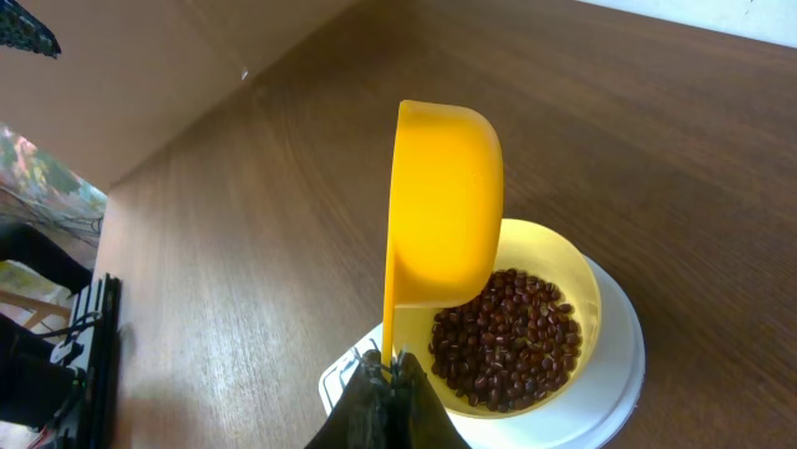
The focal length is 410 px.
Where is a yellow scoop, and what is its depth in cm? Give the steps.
Pixel: (446, 185)
Endpoints: (389, 232), (497, 240)
Apparent size = sqrt((497 - 389)**2 + (240 - 232)**2) = 108 px
True size ~ 2.8 cm
Distance = focal length * true size / apparent size = 410 * 2.8 / 108 = 10.6 cm
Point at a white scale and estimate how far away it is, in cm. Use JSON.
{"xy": [577, 423], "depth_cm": 21.6}
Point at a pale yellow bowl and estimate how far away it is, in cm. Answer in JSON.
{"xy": [536, 250], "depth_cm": 25.7}
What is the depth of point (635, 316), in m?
0.248
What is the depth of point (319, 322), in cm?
38.8
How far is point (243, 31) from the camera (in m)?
0.815
